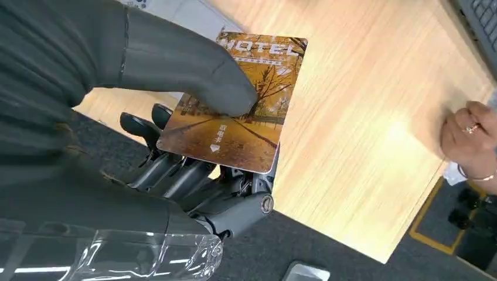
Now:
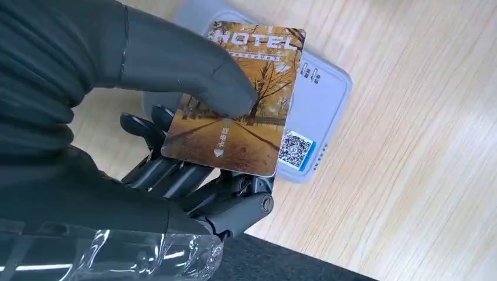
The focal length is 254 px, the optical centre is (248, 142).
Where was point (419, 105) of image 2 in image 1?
[320, 82]
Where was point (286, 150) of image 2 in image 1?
hidden
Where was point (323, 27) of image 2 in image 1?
[249, 11]
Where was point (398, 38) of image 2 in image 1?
[306, 29]
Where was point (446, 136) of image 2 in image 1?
[339, 109]
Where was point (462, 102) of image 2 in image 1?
[351, 85]
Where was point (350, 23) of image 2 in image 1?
[270, 11]
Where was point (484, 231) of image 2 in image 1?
[364, 186]
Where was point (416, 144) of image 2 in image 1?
[316, 111]
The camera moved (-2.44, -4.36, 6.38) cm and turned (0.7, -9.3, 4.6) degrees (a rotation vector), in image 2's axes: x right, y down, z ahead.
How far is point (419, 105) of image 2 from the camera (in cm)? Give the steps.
Same point in image 1: (320, 82)
Lens distortion: small
Corrected for the turn = (320, 82) rotated by (-0.7, 9.3, -4.6) degrees = (361, 74)
Shift in x = 361 - 419 = -58 px
Pixels from centre = 361 - 248 = 113 px
Depth = (focal length · move right - pixels from centre · move ahead) / shift = (254 · (-2.44) - 113 · 6.38) / (-58) = (-619.76 - 720.94) / (-58) = -1340.7 / (-58) = 23.1 cm
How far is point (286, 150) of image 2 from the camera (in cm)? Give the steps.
Same point in image 1: hidden, so can't triangulate
Depth ≈ 17.0 cm
